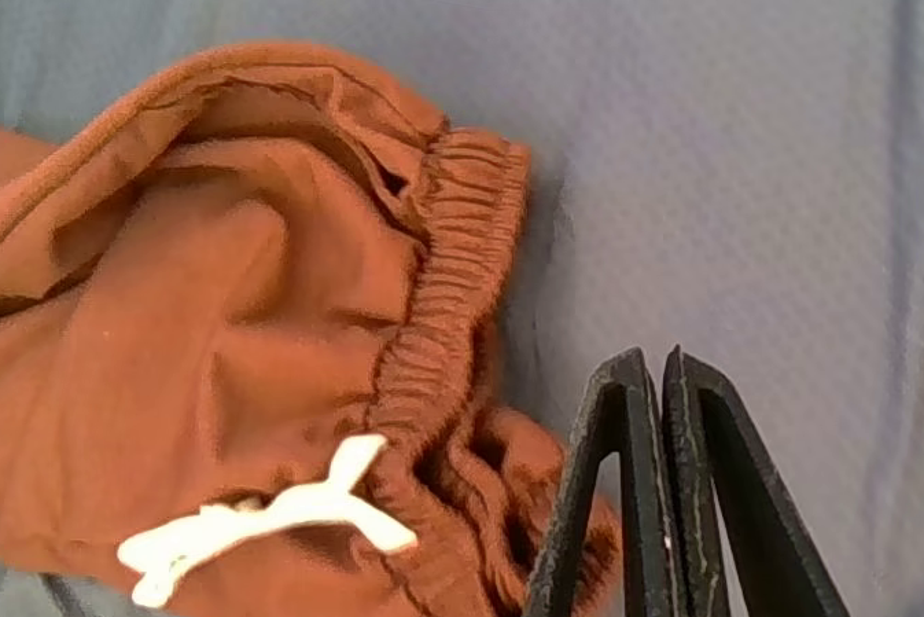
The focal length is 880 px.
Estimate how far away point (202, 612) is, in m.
0.351
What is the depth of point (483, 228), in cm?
33.8
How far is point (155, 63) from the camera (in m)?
0.452
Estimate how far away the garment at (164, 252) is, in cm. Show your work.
Real span ≈ 23.8 cm
Edge pixels: (64, 572), (229, 46)
Apparent span = sqrt((229 - 64)^2 + (572 - 46)^2) = 551 px
Distance = focal length * real span / apparent span = 880 * 23.8 / 551 = 38.0 cm
